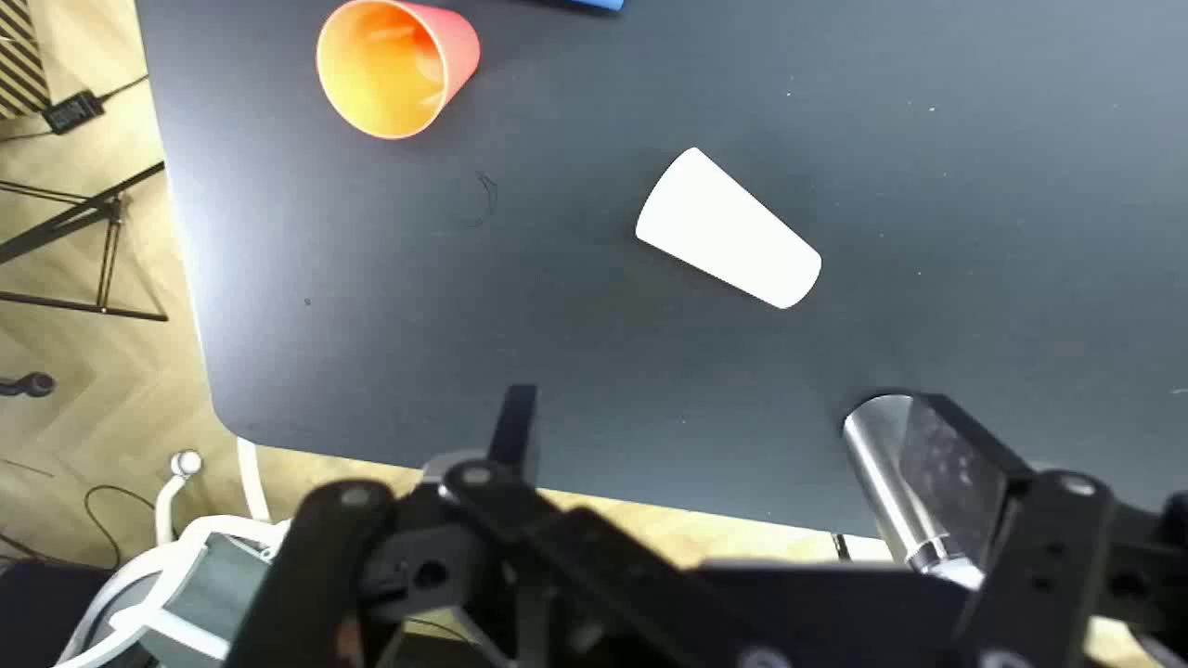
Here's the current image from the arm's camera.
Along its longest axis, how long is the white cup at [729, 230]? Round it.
7 inches.
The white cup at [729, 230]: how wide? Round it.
3 inches.
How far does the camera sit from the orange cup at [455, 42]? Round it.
20 inches.
